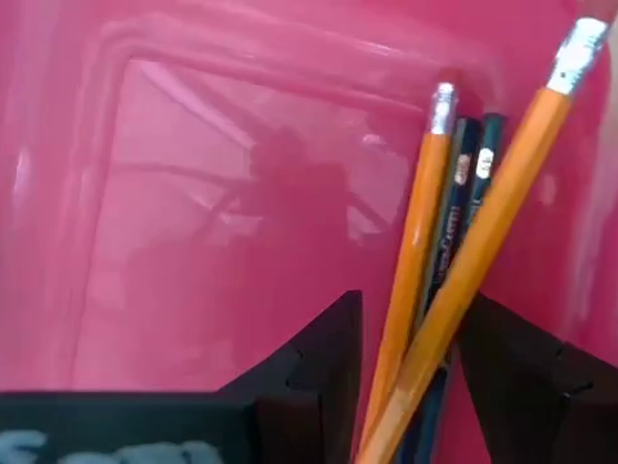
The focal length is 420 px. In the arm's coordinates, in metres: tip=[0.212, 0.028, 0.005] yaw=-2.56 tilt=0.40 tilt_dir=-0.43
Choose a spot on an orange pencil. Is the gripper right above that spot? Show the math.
Orange pencil: pixel (534, 139)
Going straight down, the gripper lands at: (409, 304)
Offset right in the image ≈ 0.028 m
Offset up in the image ≈ 0.039 m
Image right, in the arm's axes = (cos(yaw), sin(yaw)) = (cos(-2.56), sin(-2.56)) = (-0.836, -0.549)
Image up, in the arm's axes = (-sin(yaw), cos(yaw)) = (0.549, -0.836)
Move = offset right × image right + offset up × image up = 0.028 × (-0.836, -0.549) + 0.039 × (0.549, -0.836) = (-0.002, -0.048) m
Target = tip + move = (0.212, 0.028) + (-0.002, -0.048) = (0.210, -0.020) m
Length of the move = √((-0.002)² + (-0.048)²) = 0.048 m
Lined up (within 0.02 m)? 0.048 ≥ 0.02, so no
